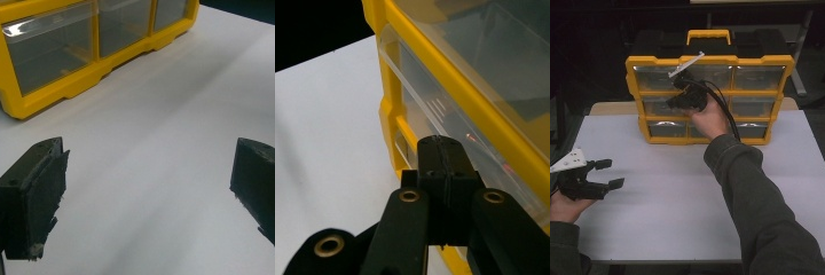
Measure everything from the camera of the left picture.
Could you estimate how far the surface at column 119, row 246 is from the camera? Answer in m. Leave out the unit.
0.194
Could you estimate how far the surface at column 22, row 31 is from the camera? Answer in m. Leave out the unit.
0.222
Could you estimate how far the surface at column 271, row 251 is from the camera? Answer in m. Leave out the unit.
0.203
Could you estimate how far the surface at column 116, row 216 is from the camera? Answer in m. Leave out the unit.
0.211
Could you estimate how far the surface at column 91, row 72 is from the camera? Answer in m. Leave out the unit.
0.321
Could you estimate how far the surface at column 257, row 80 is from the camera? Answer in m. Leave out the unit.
0.386
